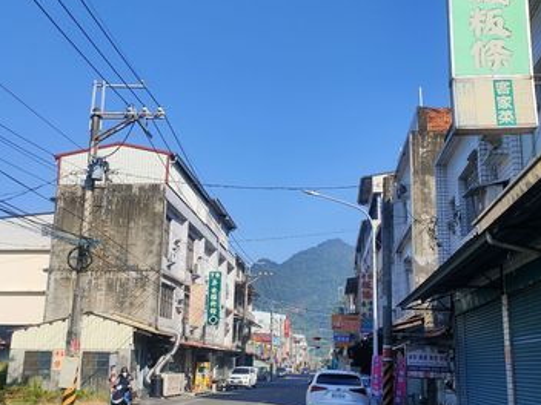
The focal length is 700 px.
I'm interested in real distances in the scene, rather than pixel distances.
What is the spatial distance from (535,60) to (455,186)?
9.61 metres

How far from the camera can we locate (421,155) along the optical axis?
1201 inches

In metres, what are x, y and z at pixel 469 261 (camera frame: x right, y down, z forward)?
(3.72, 1.10, 13.16)

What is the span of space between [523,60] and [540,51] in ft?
13.1

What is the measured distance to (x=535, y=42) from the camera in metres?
15.0

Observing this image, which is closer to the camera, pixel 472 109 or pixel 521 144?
pixel 472 109

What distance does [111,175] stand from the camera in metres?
43.8

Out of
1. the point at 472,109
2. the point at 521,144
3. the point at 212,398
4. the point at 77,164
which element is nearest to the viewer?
the point at 472,109

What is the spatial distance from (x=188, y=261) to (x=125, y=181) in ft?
31.1

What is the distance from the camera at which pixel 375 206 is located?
4779 cm

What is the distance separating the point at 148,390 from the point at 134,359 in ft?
10.2

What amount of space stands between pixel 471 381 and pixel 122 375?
11043 mm

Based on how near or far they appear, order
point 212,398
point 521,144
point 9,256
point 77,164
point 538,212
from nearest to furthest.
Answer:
point 538,212 → point 521,144 → point 212,398 → point 77,164 → point 9,256

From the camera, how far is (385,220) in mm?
21918

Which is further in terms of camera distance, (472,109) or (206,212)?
(206,212)

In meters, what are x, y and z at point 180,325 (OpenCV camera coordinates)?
(-6.04, 8.31, 47.53)

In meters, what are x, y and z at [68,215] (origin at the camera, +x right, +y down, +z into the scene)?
(-12.74, 0.82, 44.54)

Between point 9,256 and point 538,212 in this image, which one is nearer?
point 538,212

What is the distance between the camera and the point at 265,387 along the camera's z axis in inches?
2250

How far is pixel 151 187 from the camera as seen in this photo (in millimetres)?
43369

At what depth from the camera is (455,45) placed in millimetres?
11350

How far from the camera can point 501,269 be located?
13.7 metres

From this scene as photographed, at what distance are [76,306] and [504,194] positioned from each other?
1753cm
